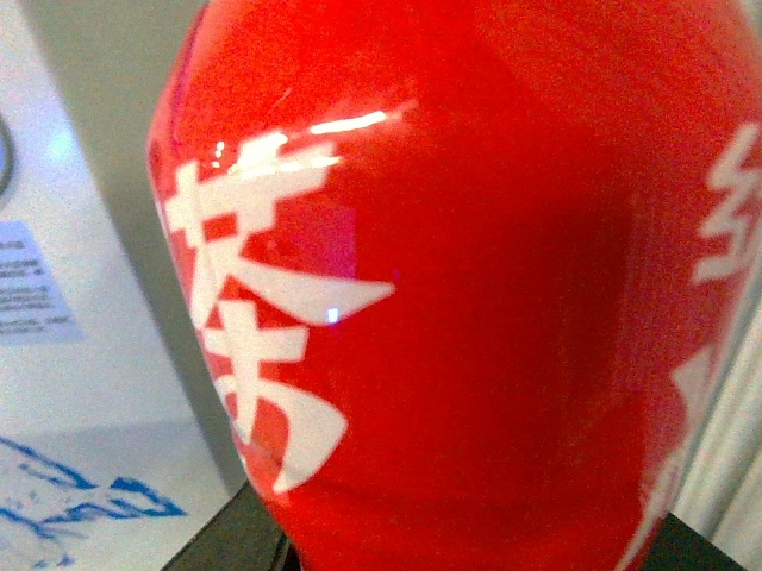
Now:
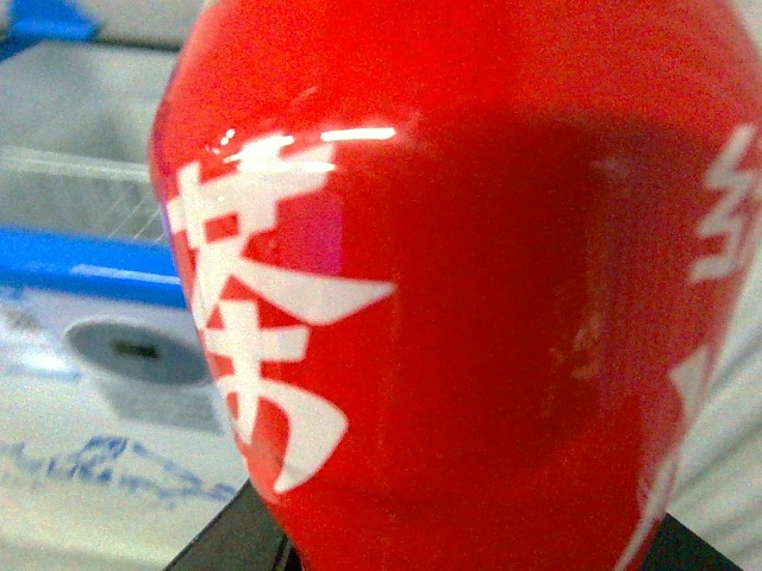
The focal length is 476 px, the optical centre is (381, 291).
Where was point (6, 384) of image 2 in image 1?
out of view
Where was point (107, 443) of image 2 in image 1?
out of view
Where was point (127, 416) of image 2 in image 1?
out of view
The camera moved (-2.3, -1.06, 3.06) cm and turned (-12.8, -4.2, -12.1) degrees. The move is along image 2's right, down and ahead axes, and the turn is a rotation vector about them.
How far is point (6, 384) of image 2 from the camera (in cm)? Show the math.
Match in image 1: out of view, so can't triangulate
Depth: about 41.9 cm
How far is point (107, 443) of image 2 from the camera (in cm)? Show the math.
Match in image 1: out of view, so can't triangulate
Depth: about 47.7 cm
